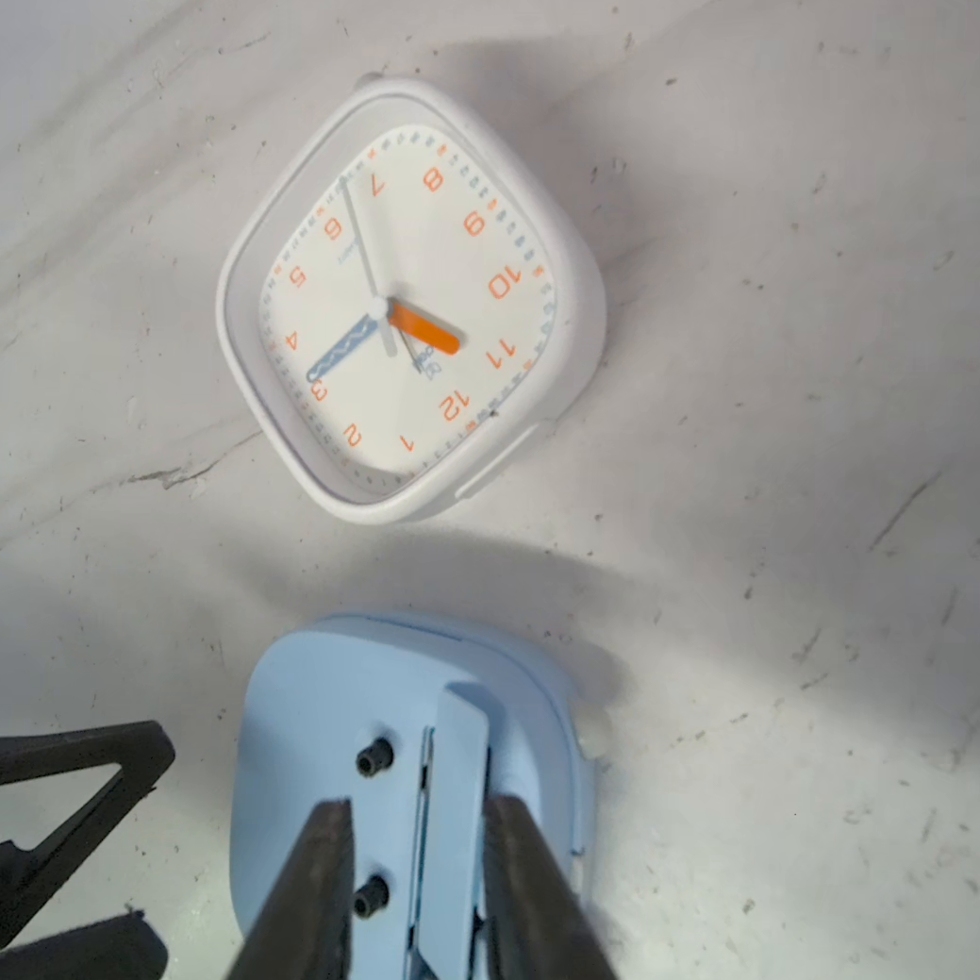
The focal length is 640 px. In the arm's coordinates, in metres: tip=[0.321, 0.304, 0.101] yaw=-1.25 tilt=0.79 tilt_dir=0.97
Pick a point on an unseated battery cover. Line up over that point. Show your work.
Unseated battery cover: at (462, 754)
Spot straight below the gripper: (528, 757)
Offset right in the picture ≈ -0.015 m
Offset up in the picture ≈ 0.000 m
Picture right, in the arm's axes = (cos(yaw), sin(yaw)) = (cos(-1.25), sin(-1.25)) = (0.315, -0.949)
Picture up, in the arm's axes = (-sin(yaw), cos(yaw)) = (0.949, 0.315)
Move = offset right * picture right + offset up * picture up = -0.015 * (0.315, -0.949) + 0.000 * (0.949, 0.315) = (-0.005, 0.014) m
Goal = tip + move = (0.321, 0.304) + (-0.005, 0.014) = (0.316, 0.318) m
Length of the move = sqrt((-0.005)^2 + 0.014^2) = 0.015 m
Lined up before moving (within 0.02 m)? 0.015 < 0.02, so yes
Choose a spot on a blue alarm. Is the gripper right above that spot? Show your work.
Blue alarm: at (303, 694)
Spot straight below the gripper: (528, 757)
Offset right in the picture ≈ -0.060 m
Offset up in the picture ≈ 0.006 m
Picture right, in the arm's axes = (cos(yaw), sin(yaw)) = (cos(-1.25), sin(-1.25)) = (0.315, -0.949)
Picture up, in the arm's axes = (-sin(yaw), cos(yaw)) = (0.949, 0.315)
Move = offset right * picture right + offset up * picture up = -0.060 * (0.315, -0.949) + 0.006 * (0.949, 0.315) = (-0.013, 0.059) m
Goal = tip + move = (0.321, 0.304) + (-0.013, 0.059) = (0.308, 0.363) m
Length of the move = sqrt((-0.013)^2 + 0.059^2) = 0.060 m
Lined up (within 0.02 m)? 0.060 >= 0.02, so no
